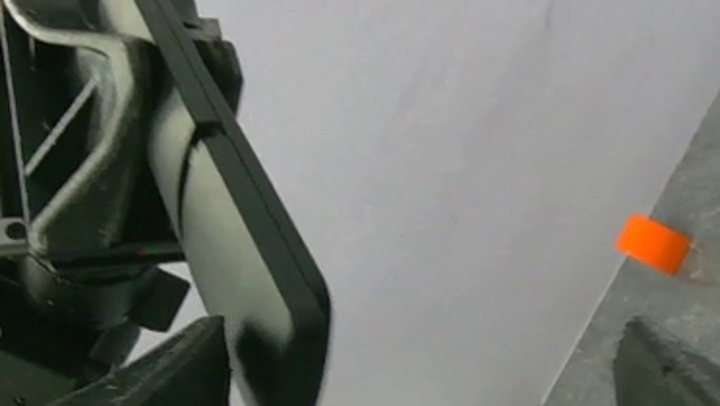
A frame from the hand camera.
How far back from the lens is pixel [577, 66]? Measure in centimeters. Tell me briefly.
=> Looks like 76.1 centimeters.
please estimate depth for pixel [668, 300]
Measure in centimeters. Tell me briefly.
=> Roughly 60.6 centimeters.
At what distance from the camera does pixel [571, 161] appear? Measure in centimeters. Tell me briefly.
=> Close to 77.7 centimeters.
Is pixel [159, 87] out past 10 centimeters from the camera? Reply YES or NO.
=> YES
